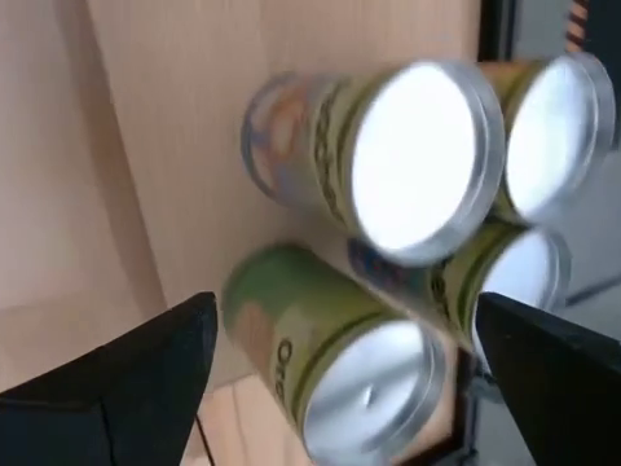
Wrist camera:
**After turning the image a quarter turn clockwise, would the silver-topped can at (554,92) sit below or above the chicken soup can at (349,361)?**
below

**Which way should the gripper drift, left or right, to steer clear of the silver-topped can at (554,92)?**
left

